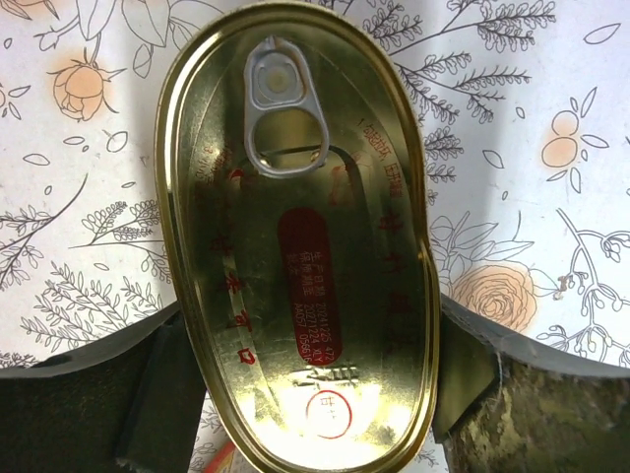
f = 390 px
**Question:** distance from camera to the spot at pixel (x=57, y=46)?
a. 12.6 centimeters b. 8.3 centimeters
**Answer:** a. 12.6 centimeters

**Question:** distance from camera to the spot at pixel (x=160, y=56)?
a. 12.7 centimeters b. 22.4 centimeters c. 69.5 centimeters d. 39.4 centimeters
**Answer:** a. 12.7 centimeters

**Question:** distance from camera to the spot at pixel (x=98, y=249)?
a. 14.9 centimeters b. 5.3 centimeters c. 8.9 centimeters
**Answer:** a. 14.9 centimeters

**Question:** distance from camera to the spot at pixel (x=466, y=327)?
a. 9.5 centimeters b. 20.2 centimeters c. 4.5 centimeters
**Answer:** a. 9.5 centimeters

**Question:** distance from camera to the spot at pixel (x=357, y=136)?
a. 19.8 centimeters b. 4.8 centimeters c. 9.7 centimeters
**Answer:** c. 9.7 centimeters

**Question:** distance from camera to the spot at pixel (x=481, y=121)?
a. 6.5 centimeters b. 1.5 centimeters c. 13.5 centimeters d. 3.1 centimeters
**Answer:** c. 13.5 centimeters

